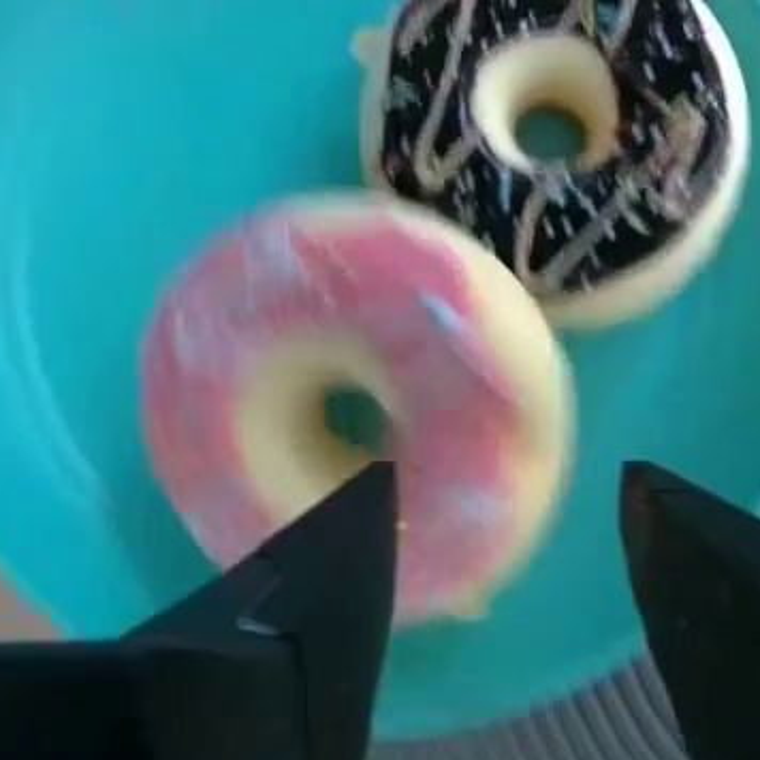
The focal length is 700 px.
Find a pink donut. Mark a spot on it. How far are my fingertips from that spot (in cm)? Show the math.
Where the fingertips would meet: pixel (529, 504), depth: about 10.9 cm
Pink donut: pixel (344, 297), depth: about 12.2 cm
Ahead = object depth - fingertip depth = 12.2 - 10.9 = 1.3 cm
Right of the fingertips: about -3.1 cm
Down from the fingertips: about -3.4 cm
Straight-line distance = sqrt(ahead^2 + right^2 + down^2) = sqrt(1.3^2 + (-3.1)^2 + (-3.4)^2) = 4.8 cm
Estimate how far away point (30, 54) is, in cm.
14.8
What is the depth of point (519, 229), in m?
0.136
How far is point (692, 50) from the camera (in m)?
0.140
